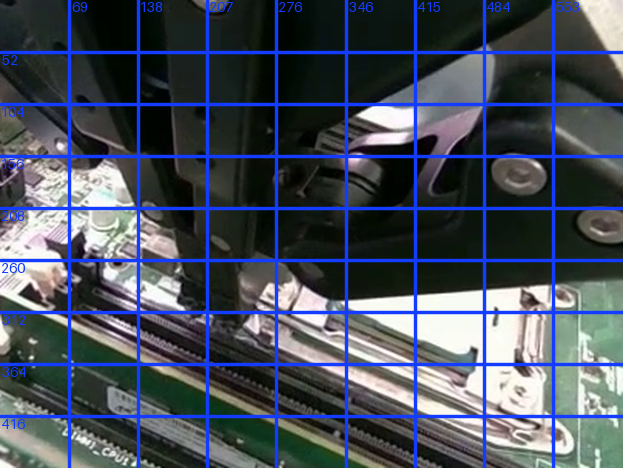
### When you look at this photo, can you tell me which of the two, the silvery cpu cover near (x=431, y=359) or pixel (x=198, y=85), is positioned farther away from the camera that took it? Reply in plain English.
For the silvery cpu cover near (x=431, y=359) versus pixel (x=198, y=85), the deeper object is the silvery cpu cover near (x=431, y=359).

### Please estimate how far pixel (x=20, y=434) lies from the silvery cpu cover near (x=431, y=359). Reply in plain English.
From pixel (x=20, y=434) to the silvery cpu cover near (x=431, y=359) it is 0.103 meters.

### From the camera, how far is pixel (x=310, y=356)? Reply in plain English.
From the viewpoint of this photo, pixel (x=310, y=356) is 0.159 meters away.

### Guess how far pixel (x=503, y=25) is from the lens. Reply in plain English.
The camera's distance to pixel (x=503, y=25) comes out to 0.062 meters.

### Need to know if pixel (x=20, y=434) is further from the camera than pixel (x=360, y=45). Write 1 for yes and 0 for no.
1

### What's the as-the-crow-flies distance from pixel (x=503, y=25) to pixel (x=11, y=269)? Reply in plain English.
In the real scene, pixel (x=503, y=25) and pixel (x=11, y=269) are separated by 0.141 meters, point to point.

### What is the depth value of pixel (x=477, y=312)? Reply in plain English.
From where the picture was taken, pixel (x=477, y=312) is about 0.178 meters away.

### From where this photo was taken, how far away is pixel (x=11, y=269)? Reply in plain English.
Relative to the camera, pixel (x=11, y=269) sits at a depth of 0.158 meters.

